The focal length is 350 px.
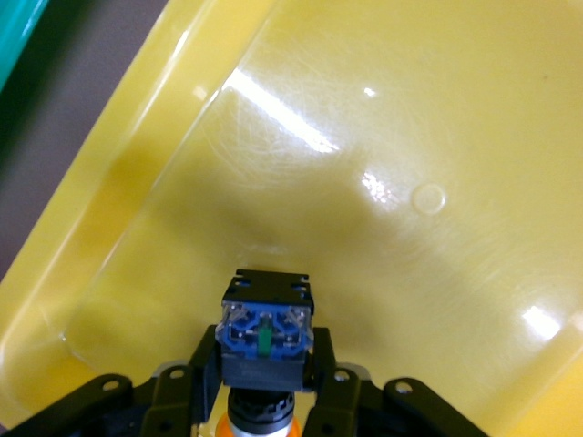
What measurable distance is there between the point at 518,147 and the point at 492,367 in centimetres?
10.8

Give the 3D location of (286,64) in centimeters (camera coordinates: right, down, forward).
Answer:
(-0.3, -6.9, 15.7)

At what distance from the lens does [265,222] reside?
168 millimetres

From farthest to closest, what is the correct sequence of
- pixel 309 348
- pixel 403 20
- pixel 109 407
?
pixel 403 20 → pixel 309 348 → pixel 109 407

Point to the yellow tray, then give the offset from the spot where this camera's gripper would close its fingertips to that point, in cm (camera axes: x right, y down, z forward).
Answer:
(436, 108), offset (7.5, -11.0, -0.7)

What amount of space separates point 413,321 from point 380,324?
1.6 cm

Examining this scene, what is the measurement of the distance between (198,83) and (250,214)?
0.204ft

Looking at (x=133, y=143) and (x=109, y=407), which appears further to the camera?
(x=133, y=143)

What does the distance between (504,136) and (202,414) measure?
0.169m

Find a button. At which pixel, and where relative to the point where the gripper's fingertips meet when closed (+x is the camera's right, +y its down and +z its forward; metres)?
[267,330], offset (0.001, -0.019, -0.035)

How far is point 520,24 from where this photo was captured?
0.493ft

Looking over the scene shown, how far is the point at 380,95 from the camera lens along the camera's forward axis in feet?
0.516

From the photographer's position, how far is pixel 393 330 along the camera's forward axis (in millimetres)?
174

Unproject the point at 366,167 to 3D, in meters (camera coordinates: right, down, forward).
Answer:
(0.034, -0.024, 0.162)

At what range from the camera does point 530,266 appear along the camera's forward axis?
166 mm

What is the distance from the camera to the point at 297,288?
142 millimetres

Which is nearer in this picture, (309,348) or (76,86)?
(309,348)

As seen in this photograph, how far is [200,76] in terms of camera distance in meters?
0.150

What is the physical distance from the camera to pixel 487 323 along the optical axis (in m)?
0.171
